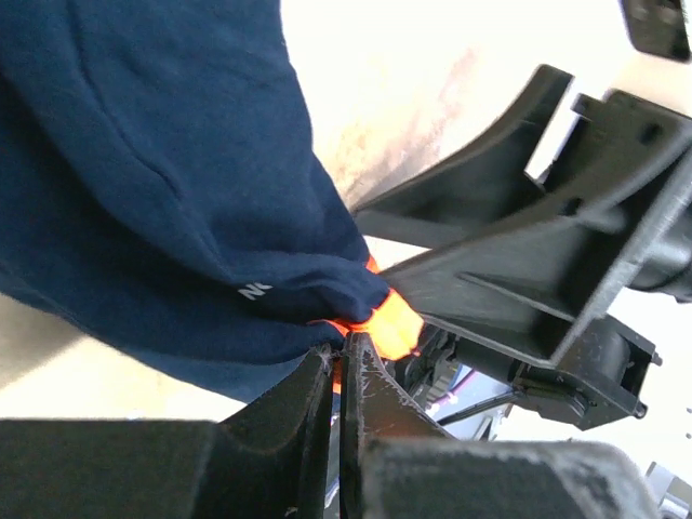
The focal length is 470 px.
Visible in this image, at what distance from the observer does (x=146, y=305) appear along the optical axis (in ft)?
0.396

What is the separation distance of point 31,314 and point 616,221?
0.592 feet

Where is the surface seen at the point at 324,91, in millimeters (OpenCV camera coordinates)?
(-8, -67, 187)

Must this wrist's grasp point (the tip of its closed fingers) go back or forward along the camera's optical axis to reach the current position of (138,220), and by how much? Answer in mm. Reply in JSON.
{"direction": "back", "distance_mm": 42}

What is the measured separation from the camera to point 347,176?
0.724 ft

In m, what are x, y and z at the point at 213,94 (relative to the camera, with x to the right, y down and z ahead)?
(-0.034, -0.043, 0.123)

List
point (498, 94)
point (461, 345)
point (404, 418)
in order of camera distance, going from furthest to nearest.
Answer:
point (461, 345)
point (498, 94)
point (404, 418)

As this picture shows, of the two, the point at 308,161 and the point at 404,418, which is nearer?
the point at 404,418

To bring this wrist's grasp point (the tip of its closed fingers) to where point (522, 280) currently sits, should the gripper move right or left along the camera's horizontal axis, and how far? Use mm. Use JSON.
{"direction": "right", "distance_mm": 67}

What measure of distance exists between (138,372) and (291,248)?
6.7 cm

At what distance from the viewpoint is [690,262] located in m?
0.186

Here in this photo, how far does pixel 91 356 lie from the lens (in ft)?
0.476

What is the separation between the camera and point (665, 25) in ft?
0.560

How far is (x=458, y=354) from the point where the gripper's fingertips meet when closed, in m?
0.276

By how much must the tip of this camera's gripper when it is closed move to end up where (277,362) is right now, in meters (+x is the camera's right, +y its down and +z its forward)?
(-0.021, 0.004, -0.009)

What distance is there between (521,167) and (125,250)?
0.581ft

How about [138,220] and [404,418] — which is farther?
[138,220]

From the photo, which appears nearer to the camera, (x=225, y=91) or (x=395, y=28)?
(x=225, y=91)

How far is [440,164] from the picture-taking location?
222 mm

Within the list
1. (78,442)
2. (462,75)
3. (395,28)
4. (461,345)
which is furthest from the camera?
(461,345)

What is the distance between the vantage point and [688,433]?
12.55 inches

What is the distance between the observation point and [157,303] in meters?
0.123

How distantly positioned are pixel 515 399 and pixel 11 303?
34.6 centimetres

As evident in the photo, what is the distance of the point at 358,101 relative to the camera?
206 mm

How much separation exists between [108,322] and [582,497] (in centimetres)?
11.1

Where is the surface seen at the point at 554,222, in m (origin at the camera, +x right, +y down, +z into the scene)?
(0.071, -0.013, 0.155)

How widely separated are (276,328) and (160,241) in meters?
0.046
